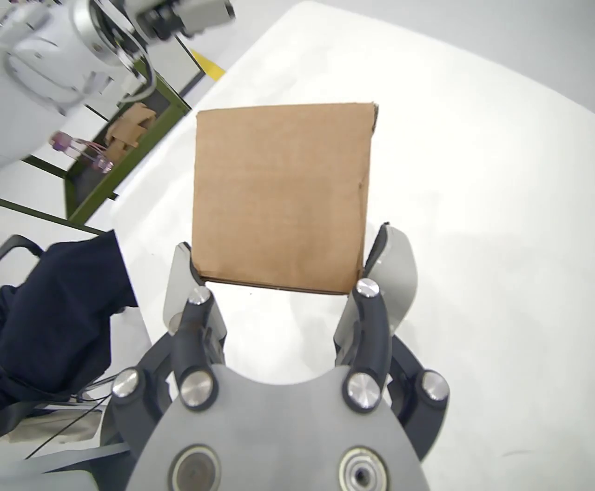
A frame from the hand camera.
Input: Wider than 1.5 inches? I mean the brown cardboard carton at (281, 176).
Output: Yes
